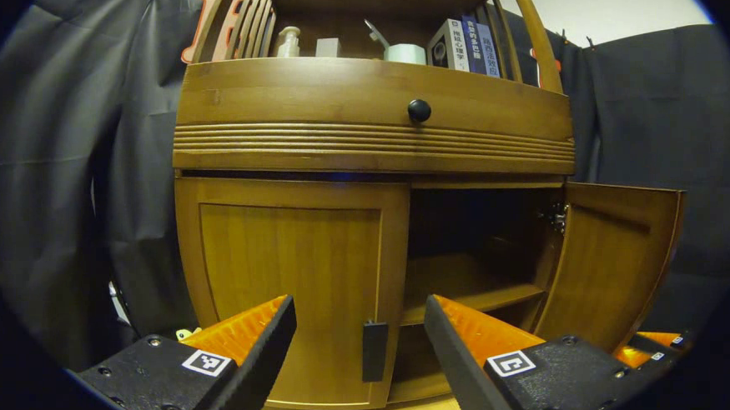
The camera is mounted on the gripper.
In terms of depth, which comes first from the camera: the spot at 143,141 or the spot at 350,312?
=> the spot at 350,312
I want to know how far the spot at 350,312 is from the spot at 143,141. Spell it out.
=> seventy centimetres
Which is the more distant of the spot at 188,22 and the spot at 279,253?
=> the spot at 188,22
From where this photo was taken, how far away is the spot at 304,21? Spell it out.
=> fifty-five centimetres
